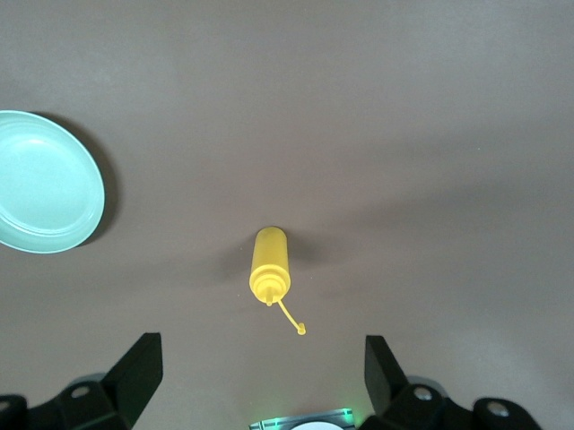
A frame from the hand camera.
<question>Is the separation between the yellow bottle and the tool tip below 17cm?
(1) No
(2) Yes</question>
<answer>(1)</answer>
